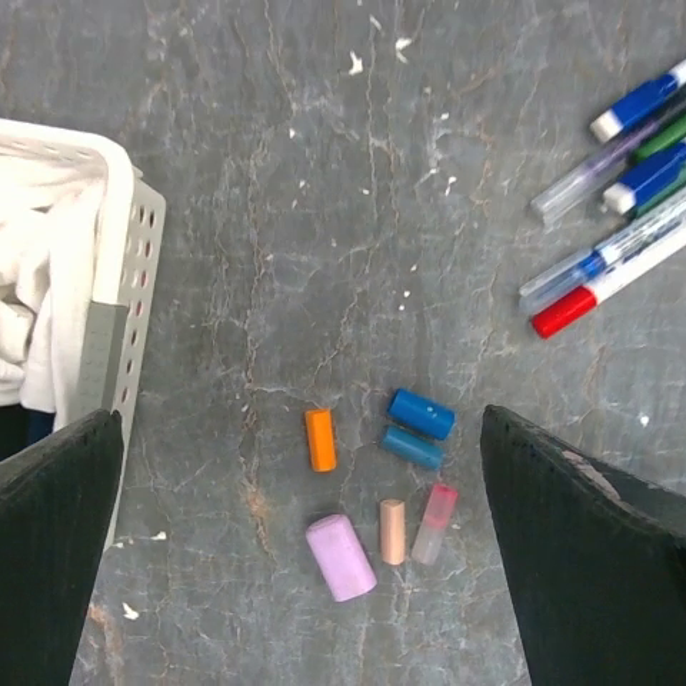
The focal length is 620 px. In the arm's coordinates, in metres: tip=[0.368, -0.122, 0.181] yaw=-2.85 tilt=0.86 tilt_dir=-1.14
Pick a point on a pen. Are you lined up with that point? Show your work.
Pen: at (576, 303)
Spot straight below the gripper: (355, 369)
Error right in the image ≈ 0.107 m
Error up in the image ≈ 0.033 m
Image right, in the arm's axes = (cos(yaw), sin(yaw)) = (cos(-2.85), sin(-2.85)) = (-0.958, -0.287)
Image up, in the arm's axes = (-sin(yaw), cos(yaw)) = (0.287, -0.958)
Move = error right × image right + error up × image up = 0.107 × (-0.958, -0.287) + 0.033 × (0.287, -0.958) = (-0.093, -0.062) m
Goal = tip + move = (0.368, -0.122) + (-0.093, -0.062) = (0.275, -0.184) m
Length of the move = √((-0.093)² + (-0.062)²) = 0.112 m
Lined up (within 0.02 m)? 0.112 ≥ 0.02, so no
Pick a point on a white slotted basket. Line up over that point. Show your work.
White slotted basket: at (126, 227)
Spot straight below the gripper: (355, 369)
Error right in the image ≈ -0.083 m
Error up in the image ≈ 0.061 m
Image right, in the arm's axes = (cos(yaw), sin(yaw)) = (cos(-2.85), sin(-2.85)) = (-0.958, -0.287)
Image up, in the arm's axes = (-sin(yaw), cos(yaw)) = (0.287, -0.958)
Move = error right × image right + error up × image up = -0.083 × (-0.958, -0.287) + 0.061 × (0.287, -0.958) = (0.097, -0.035) m
Goal = tip + move = (0.368, -0.122) + (0.097, -0.035) = (0.465, -0.157) m
Length of the move = √(0.097² + (-0.035)²) = 0.103 m
Lined up already (within 0.02 m)? 0.103 ≥ 0.02, so no
